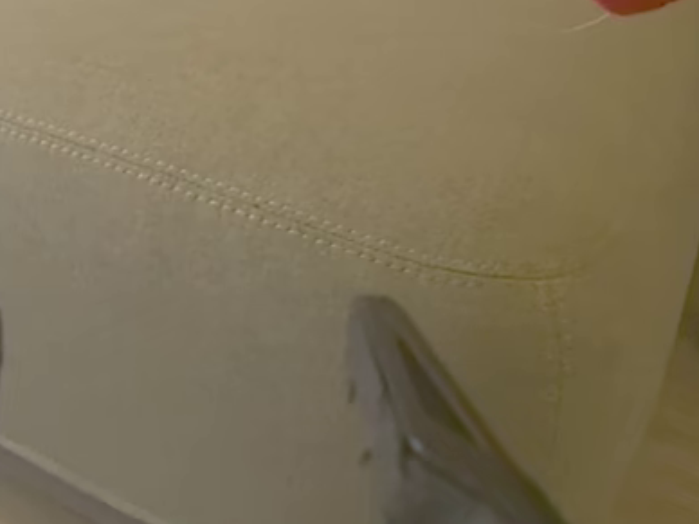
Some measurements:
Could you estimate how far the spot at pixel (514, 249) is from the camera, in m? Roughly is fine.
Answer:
0.40 m
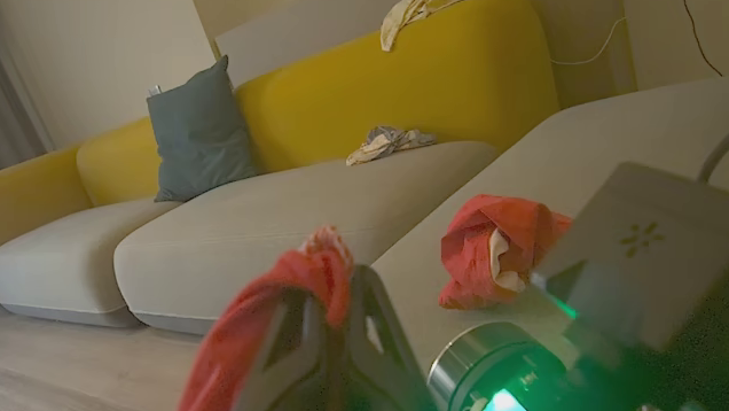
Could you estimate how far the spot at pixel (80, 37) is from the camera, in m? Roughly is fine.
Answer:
2.85 m
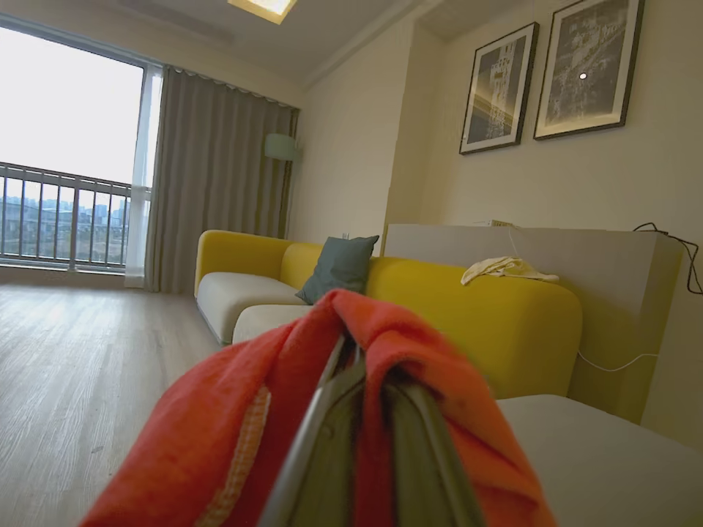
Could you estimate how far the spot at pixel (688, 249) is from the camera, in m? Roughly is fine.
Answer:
1.09 m
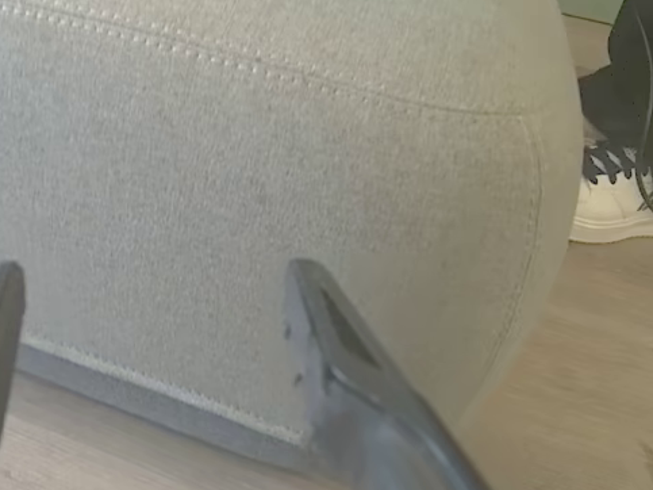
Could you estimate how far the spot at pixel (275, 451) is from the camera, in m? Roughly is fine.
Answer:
0.45 m
